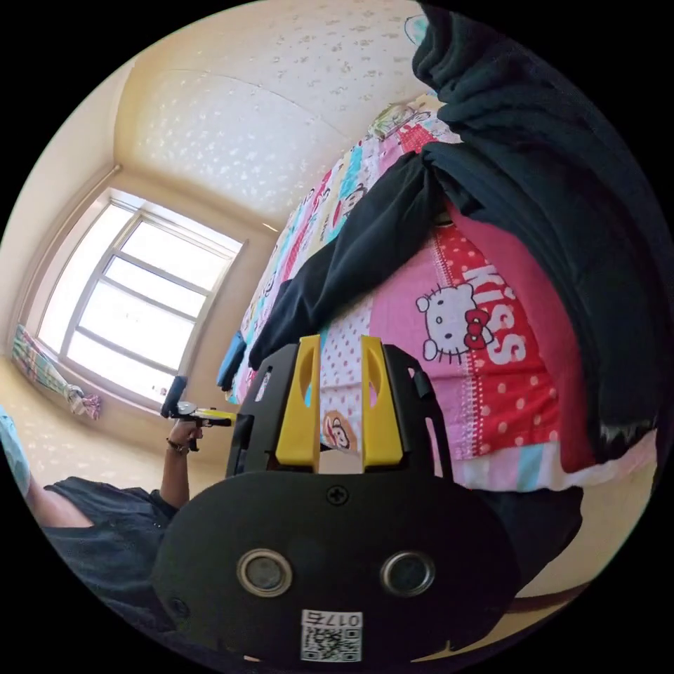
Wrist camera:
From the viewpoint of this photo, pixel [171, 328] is 1408 mm away.
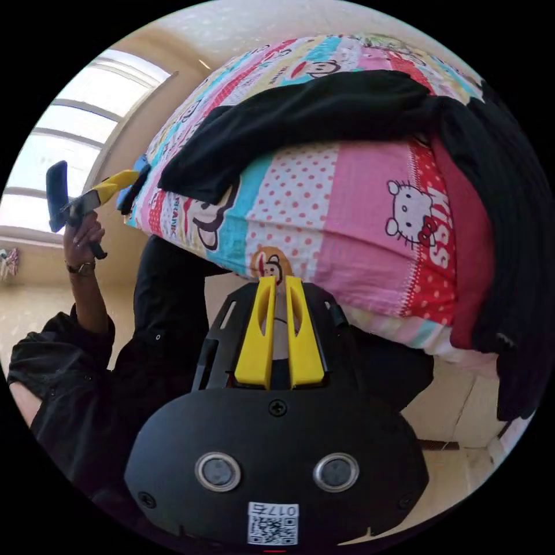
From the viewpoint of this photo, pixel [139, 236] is 1067 mm away.
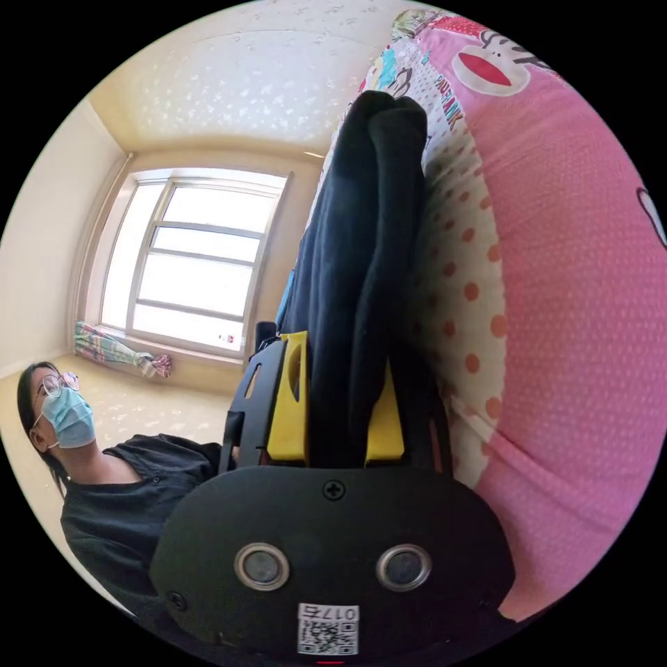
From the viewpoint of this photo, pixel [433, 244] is 101 mm away.
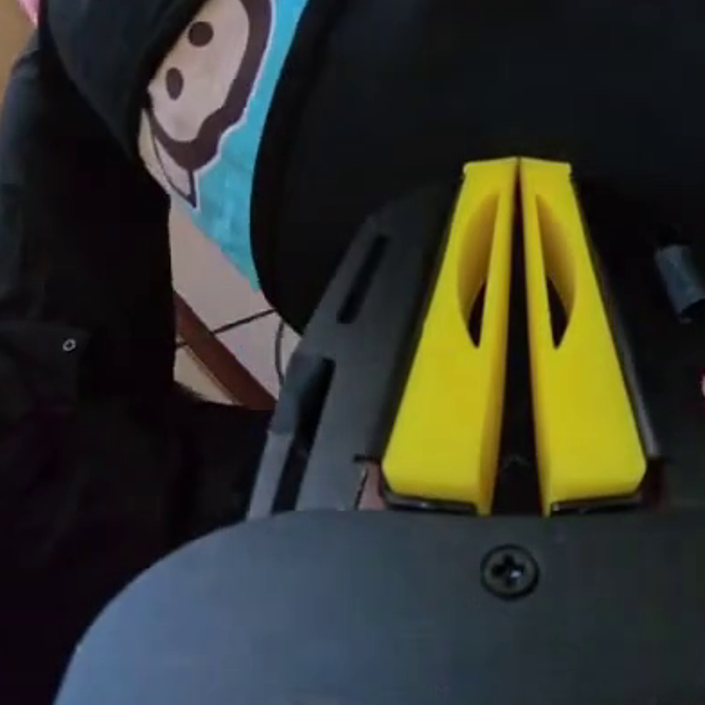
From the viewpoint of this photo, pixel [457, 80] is 198 mm away.
